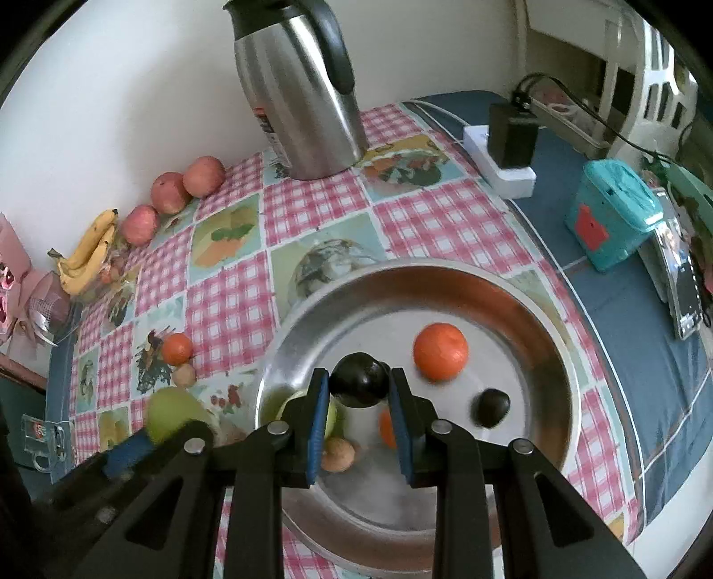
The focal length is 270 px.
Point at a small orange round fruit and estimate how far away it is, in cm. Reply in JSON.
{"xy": [439, 346], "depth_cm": 17.1}
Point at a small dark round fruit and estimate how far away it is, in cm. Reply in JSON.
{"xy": [489, 409], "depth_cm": 15.5}
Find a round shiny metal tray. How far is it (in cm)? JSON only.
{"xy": [360, 517], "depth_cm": 15.8}
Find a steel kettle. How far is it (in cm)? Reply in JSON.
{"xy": [308, 109], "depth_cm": 24.1}
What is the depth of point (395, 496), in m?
0.163
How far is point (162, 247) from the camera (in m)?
0.357
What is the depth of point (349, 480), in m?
0.175
